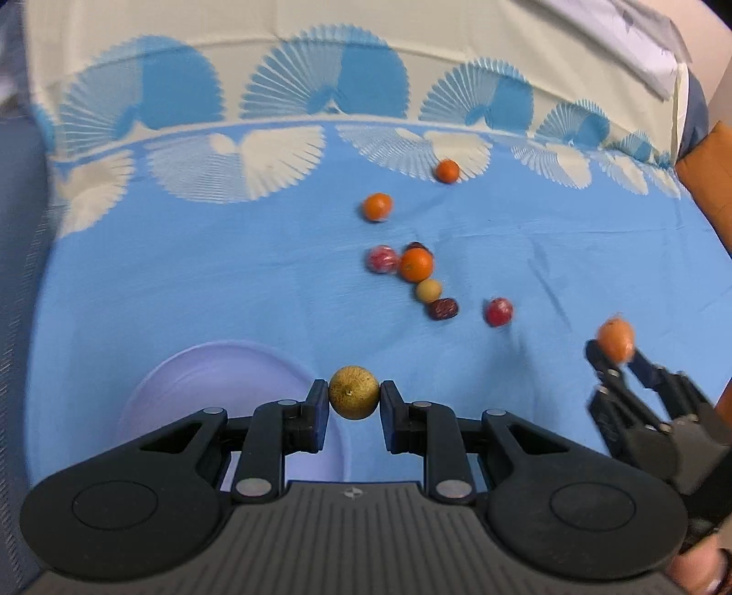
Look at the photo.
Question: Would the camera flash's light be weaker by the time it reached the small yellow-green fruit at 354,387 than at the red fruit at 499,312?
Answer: no

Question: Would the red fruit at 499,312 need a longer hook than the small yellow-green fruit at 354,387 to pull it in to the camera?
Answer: yes

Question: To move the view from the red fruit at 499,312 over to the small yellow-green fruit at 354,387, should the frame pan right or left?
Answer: left

